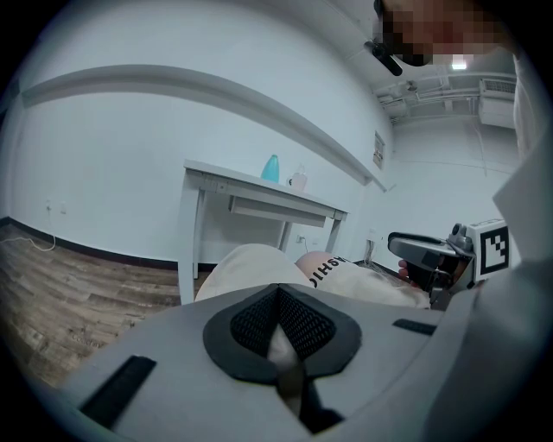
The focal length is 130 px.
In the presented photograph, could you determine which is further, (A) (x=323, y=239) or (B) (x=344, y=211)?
(A) (x=323, y=239)

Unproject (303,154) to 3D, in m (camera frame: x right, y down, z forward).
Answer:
(0.247, -0.646, 1.179)

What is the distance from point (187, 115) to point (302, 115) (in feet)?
2.959

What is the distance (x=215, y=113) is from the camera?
75.1 cm

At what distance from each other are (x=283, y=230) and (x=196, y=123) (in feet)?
3.663

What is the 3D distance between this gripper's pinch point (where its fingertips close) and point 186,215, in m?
0.365

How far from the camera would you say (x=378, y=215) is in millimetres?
2036

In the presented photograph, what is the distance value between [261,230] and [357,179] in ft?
5.030

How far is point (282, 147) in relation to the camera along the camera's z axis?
3.480 feet

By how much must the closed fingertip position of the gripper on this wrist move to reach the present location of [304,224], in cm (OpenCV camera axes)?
(12.4, -3.8, 53.4)

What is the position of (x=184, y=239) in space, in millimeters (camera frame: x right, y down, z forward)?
(-286, 57, 345)

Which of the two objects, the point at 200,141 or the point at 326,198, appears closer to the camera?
the point at 200,141

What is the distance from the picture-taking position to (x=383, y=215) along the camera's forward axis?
1.977m

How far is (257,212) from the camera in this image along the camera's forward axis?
504 mm

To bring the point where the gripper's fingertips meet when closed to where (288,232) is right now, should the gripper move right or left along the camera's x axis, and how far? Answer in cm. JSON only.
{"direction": "right", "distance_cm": 8.0}

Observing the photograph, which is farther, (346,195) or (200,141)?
(346,195)

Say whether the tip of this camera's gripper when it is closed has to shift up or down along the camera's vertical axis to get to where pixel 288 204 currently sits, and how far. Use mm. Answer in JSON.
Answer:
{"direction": "up", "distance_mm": 119}

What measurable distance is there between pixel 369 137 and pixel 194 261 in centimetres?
242.5

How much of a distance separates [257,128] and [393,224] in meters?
2.475

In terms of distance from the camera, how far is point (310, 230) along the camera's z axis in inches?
55.97

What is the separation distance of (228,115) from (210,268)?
123.5cm

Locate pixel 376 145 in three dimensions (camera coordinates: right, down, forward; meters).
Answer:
(1.492, -1.154, 1.540)

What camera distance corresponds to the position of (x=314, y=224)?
67.8cm

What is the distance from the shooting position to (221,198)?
92.3cm

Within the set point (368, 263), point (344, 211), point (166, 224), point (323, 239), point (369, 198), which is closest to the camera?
point (344, 211)

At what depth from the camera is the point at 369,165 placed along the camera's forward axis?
4.915 ft

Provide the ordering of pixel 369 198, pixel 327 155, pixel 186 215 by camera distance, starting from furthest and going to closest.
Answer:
pixel 369 198
pixel 327 155
pixel 186 215
